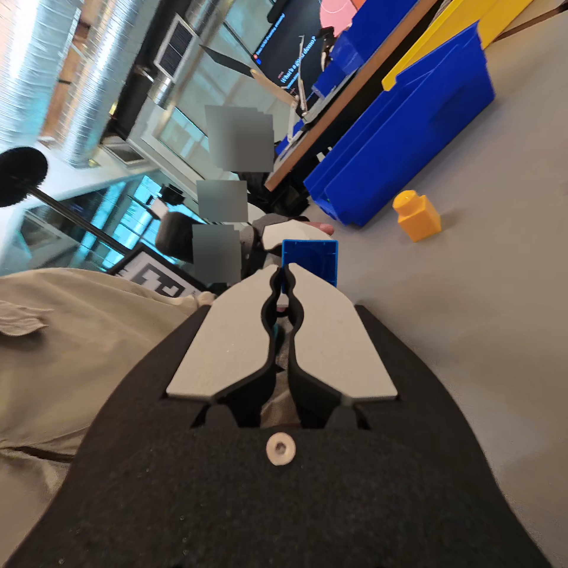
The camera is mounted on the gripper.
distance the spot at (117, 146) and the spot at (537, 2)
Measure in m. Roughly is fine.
5.32m.
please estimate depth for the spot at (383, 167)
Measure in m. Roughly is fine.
0.38m.
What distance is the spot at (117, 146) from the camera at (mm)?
4127mm.
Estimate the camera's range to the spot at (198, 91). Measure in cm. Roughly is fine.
437cm.
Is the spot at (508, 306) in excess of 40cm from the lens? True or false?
False.
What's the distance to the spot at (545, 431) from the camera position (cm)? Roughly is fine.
13cm.
